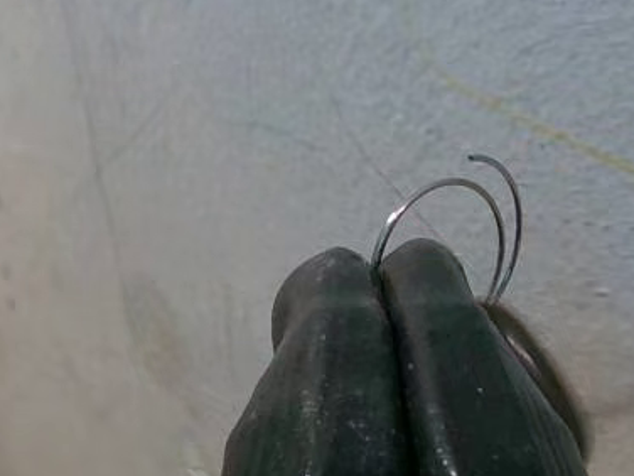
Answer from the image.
Query: Is pixel x=2, y=308 less than 0.8 meters from the camera? (Y/N)
Result: Y
Query: I need the depth offset of pixel x=570, y=149 relative to pixel x=434, y=426, please. Answer in m.
Result: 0.080
Query: Farther one, pixel x=108, y=260 or pixel x=329, y=58?
Result: pixel x=108, y=260
Query: Estimate the distance between the camera and pixel x=125, y=235. Answer in m.
Result: 0.310
Query: depth from camera for pixel x=184, y=456
Answer in m.
Result: 0.328
